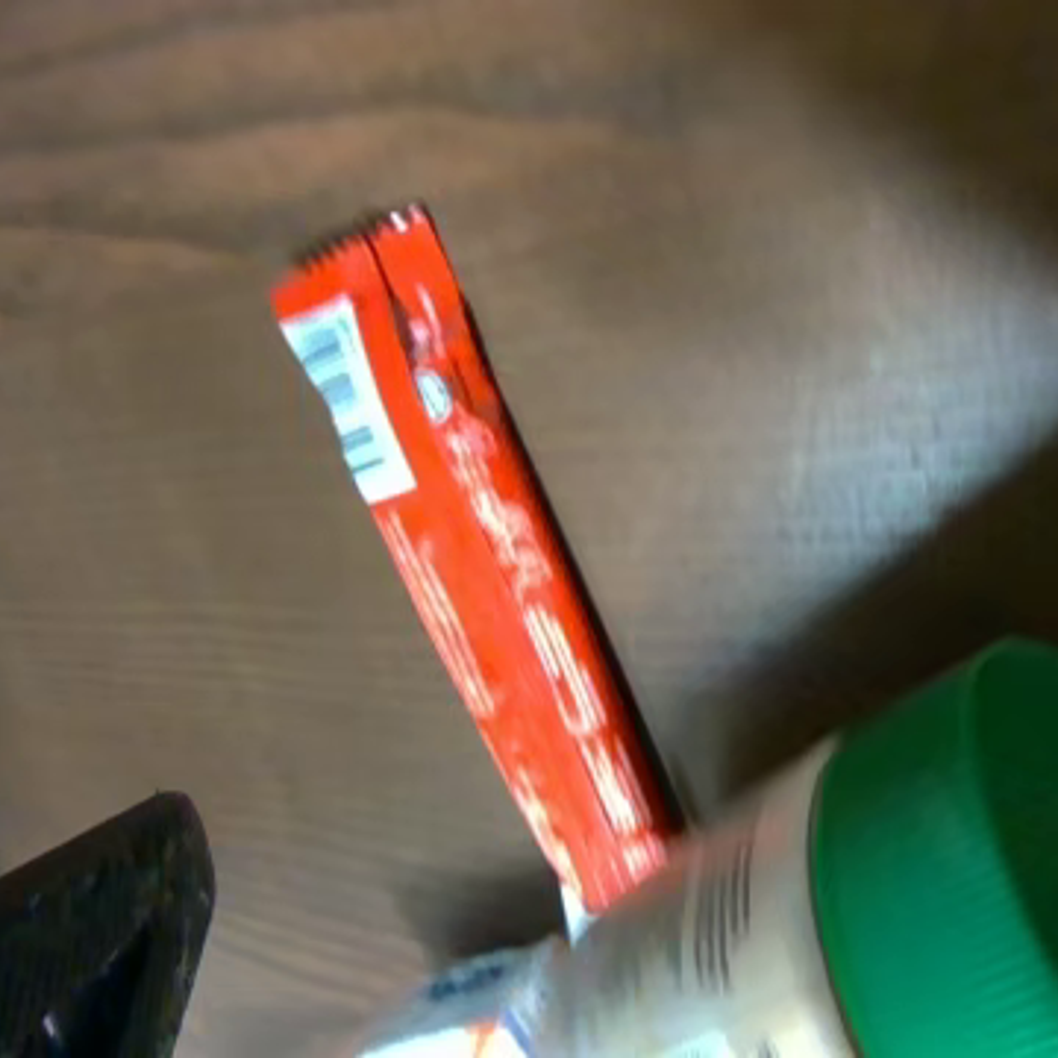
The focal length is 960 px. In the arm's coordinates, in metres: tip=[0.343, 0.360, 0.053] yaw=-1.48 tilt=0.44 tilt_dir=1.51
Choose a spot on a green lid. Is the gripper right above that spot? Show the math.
Green lid: pixel (1006, 789)
Going straight down, the gripper lands at: (847, 621)
Offset right in the image ≈ 0.029 m
Offset up in the image ≈ 0.005 m (measured parallel to the ground, though from here the point appears below the landing spot)
Image right, in the arm's axes = (cos(yaw), sin(yaw)) = (cos(-1.48), sin(-1.48)) = (0.091, -0.996)
Image up, in the arm's axes = (-sin(yaw), cos(yaw)) = (0.996, 0.091)
Move = offset right × image right + offset up × image up = 0.029 × (0.091, -0.996) + 0.005 × (0.996, 0.091) = (0.008, -0.028) m
Target = tip + move = (0.343, 0.360) + (0.008, -0.028) = (0.351, 0.332) m
Distance to move = √(0.008² + (-0.028)²) = 0.029 m
Lined up (within 0.02 m)? 0.029 ≥ 0.02, so no
